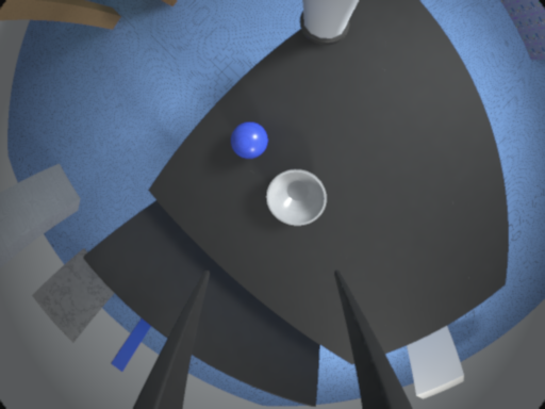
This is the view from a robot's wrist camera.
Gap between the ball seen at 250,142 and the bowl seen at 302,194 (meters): 0.050 m
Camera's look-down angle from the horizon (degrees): 63 degrees
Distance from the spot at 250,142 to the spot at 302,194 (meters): 0.157 m
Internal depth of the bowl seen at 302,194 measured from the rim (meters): 0.042 m
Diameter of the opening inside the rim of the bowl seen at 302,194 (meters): 0.105 m
